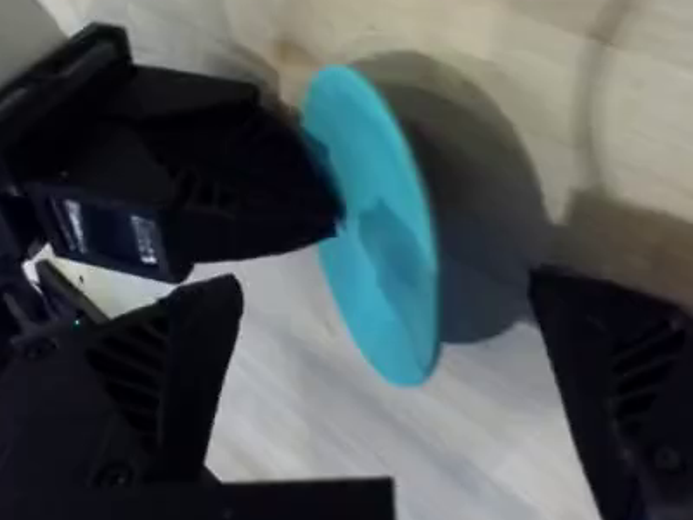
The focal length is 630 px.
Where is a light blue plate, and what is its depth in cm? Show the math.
Position in the image: (380, 259)
Endpoints: (353, 70), (397, 383)
Size in the image = √((397 − 353)² + (383 − 70)²) = 316 px
Real size ≈ 11.0 cm
Distance from the camera = focal length × real size ÷ size in the image = 630 × 11.0 ÷ 316 = 21.9 cm
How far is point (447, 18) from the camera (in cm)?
20.1
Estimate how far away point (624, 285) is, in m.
0.192
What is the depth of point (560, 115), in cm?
18.6
